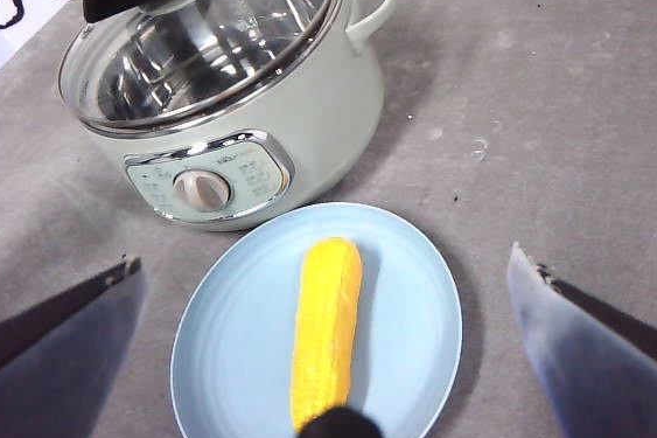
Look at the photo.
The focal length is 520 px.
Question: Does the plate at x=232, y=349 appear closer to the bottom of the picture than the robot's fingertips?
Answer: yes

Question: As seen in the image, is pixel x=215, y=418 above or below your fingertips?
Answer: below

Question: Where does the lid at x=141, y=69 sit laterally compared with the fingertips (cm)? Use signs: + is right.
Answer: -17.5

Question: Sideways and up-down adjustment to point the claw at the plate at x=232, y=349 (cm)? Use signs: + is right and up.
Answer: (-7.1, -18.5)

